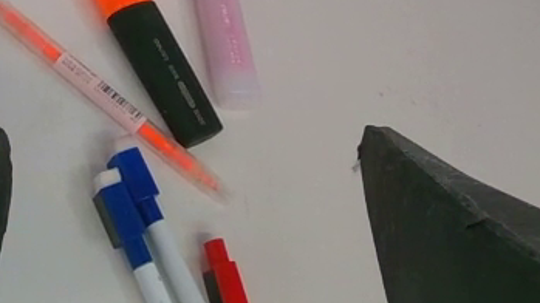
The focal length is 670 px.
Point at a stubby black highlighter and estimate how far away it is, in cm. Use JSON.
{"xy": [130, 13], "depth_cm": 32.2}
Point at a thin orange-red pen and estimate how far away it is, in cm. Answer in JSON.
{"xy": [25, 30], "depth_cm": 30.8}
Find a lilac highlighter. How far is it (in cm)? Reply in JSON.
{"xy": [234, 84], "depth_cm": 33.5}
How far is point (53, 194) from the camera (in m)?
0.28
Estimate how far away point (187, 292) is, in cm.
27.1
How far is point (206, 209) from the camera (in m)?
0.30
